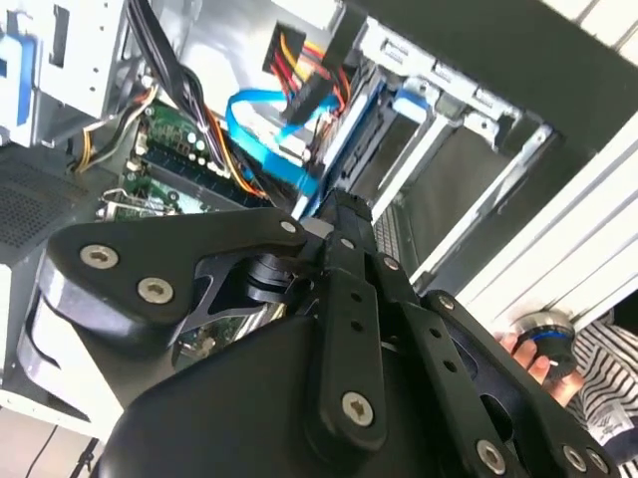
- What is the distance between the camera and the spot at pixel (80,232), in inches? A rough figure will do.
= 3
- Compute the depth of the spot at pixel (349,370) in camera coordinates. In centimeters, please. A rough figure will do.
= 7
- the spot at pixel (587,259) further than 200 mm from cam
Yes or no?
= Yes.
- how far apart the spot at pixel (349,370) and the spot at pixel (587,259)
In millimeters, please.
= 441
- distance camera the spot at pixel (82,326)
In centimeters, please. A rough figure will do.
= 7
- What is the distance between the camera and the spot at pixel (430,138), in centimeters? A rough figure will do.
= 20
